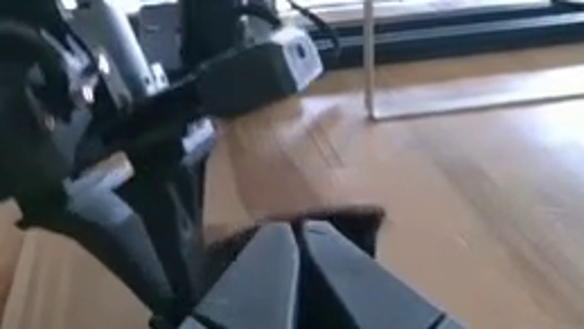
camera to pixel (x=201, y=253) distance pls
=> 309 mm, roughly.
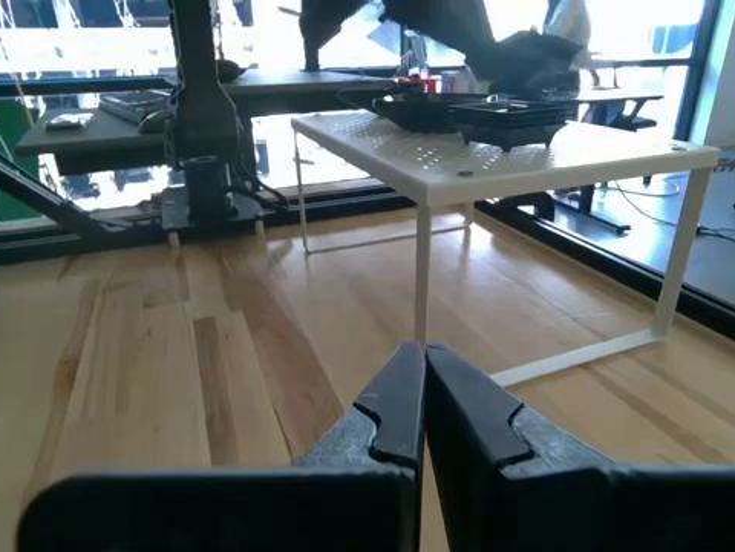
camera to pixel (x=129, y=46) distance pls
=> 3129 mm, roughly.
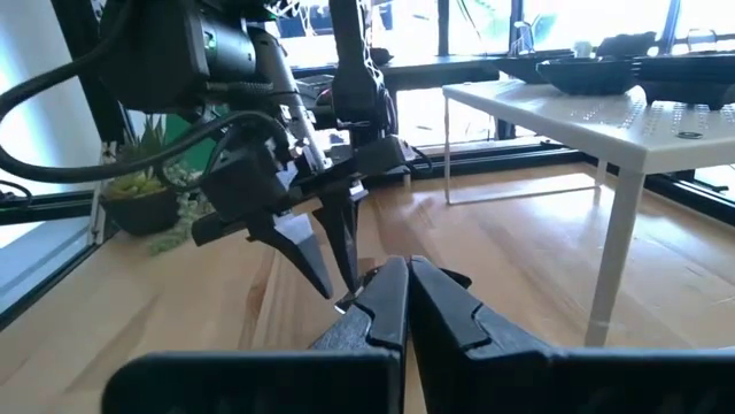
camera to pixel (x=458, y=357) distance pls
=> 61 mm, roughly.
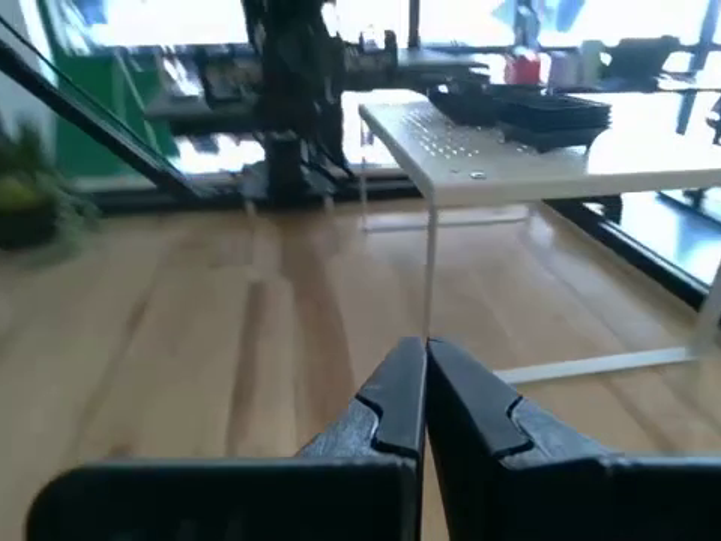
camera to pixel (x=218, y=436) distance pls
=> 314 mm, roughly.
